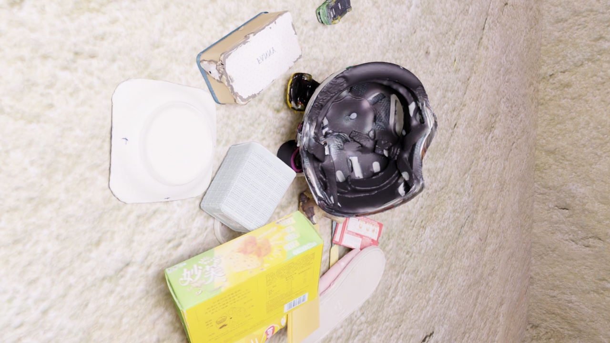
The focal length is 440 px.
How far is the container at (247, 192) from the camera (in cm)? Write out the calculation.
Endpoints: (269, 151), (224, 224)
True size ~ 13.0 cm
Size in pixels = sqrt((269 - 224)**2 + (224 - 151)**2) = 86 px
Depth = focal length * true size / size in pixels = 440 * 13.0 / 86 = 66.5 cm
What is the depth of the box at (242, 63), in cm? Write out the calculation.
Endpoints: (208, 87), (295, 30)
True size ~ 16.0 cm
Size in pixels = sqrt((295 - 208)**2 + (87 - 30)**2) = 104 px
Depth = focal length * true size / size in pixels = 440 * 16.0 / 104 = 67.7 cm
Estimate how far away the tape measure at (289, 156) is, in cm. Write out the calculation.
Endpoints: (295, 140), (295, 172)
True size ~ 5.7 cm
Size in pixels = 172 - 140 = 32 px
Depth = focal length * true size / size in pixels = 440 * 5.7 / 32 = 78.4 cm
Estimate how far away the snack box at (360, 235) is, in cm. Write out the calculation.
Endpoints: (333, 231), (381, 234)
True size ~ 10.7 cm
Size in pixels = sqrt((381 - 333)**2 + (234 - 231)**2) = 48 px
Depth = focal length * true size / size in pixels = 440 * 10.7 / 48 = 98.1 cm
